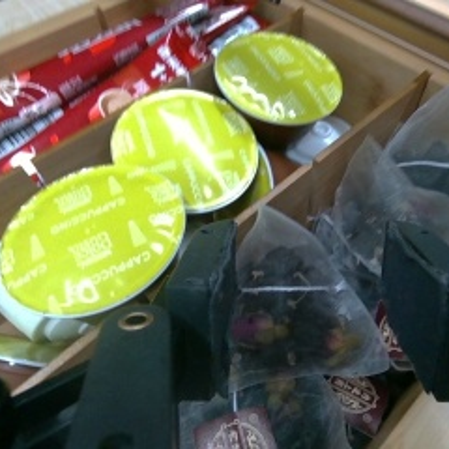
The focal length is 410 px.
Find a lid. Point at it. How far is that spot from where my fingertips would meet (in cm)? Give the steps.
Where the fingertips would meet: pixel (306, 247), depth ≈ 11.2 cm
Lid: pixel (92, 238), depth ≈ 11.3 cm
Forward = object depth - fingertip depth = 11.3 - 11.2 = 0.1 cm
Right of the fingertips ≈ -5.9 cm
Down from the fingertips ≈ -0.3 cm
Distance = √(forward² + right² + down²) = √(0.1² + (-5.9)² + (-0.3)²) = 5.9 cm
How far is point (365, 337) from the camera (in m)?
0.120
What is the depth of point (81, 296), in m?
0.103
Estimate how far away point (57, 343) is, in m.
0.138
